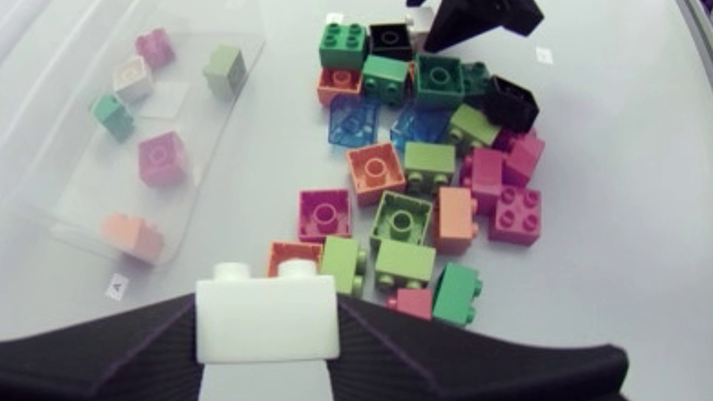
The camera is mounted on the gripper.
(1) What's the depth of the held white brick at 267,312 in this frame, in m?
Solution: 0.091m
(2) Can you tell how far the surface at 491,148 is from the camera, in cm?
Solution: 27.4cm
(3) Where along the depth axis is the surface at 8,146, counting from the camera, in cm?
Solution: 9.8cm
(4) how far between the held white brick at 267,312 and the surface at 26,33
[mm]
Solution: 307mm
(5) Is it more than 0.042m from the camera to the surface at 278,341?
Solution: yes
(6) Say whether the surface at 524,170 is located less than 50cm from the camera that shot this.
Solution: yes
